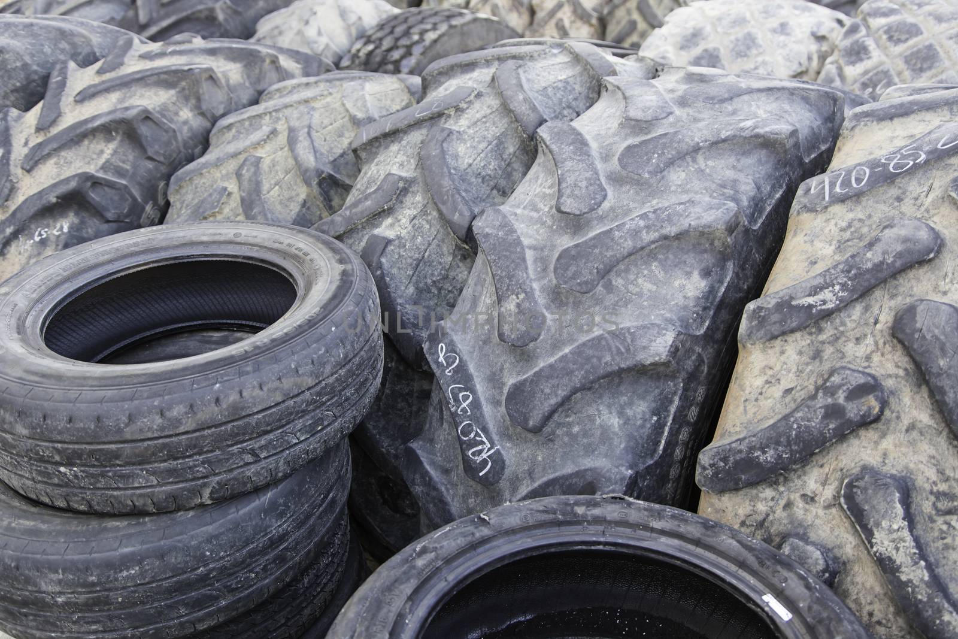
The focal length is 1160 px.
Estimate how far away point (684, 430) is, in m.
1.46
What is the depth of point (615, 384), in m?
1.44
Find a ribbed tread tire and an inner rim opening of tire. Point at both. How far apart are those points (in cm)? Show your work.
Ribbed tread tire: at (614, 291), depth ≈ 146.1 cm
Inner rim opening of tire: at (170, 311), depth ≈ 180.7 cm
Gap in the image plane ≈ 65.4 cm
Depth gap = 180.7 - 146.1 = 34.6 cm
Straight-line distance = √(gap in the image plane² + depth gap²) = √(65.4² + 34.6²) = 74.0 cm
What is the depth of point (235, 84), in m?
2.27
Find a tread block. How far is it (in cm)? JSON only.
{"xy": [840, 281], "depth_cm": 134.6}
